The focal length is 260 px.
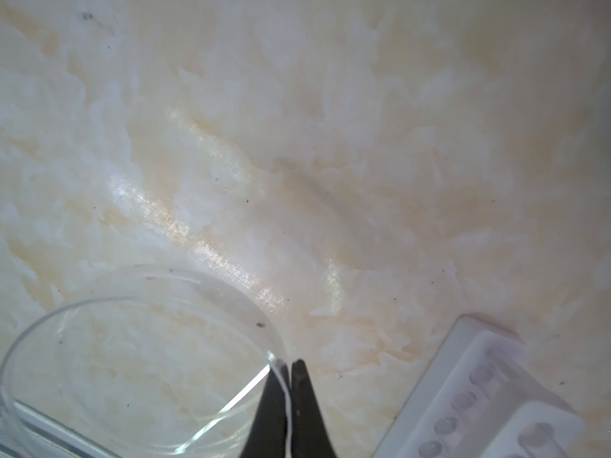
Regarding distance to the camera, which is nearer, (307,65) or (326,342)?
(307,65)

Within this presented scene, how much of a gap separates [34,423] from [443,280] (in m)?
0.304

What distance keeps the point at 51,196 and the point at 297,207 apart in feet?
0.457

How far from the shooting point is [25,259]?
5.57 inches

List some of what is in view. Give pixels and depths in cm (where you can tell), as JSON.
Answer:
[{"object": "white rack", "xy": [484, 396], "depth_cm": 16.0}, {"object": "clear round dish", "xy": [143, 368]}]

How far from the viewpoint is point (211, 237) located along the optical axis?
147 mm

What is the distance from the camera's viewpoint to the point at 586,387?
19.7 cm

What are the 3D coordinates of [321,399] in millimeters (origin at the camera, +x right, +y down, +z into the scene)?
(11, 114, 185)

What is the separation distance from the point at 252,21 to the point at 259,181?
0.071 metres

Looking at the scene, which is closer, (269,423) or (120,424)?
(269,423)

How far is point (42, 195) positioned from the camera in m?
0.133

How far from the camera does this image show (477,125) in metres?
0.143

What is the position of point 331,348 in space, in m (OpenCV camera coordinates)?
(0.017, 0.075, 0.173)

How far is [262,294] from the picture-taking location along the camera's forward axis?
15.9 centimetres

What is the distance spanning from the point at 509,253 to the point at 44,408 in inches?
12.95

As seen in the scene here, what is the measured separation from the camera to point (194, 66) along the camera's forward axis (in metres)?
0.124

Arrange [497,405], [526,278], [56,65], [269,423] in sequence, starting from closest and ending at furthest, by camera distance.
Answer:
[269,423] < [56,65] < [497,405] < [526,278]

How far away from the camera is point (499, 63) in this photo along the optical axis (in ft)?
0.445
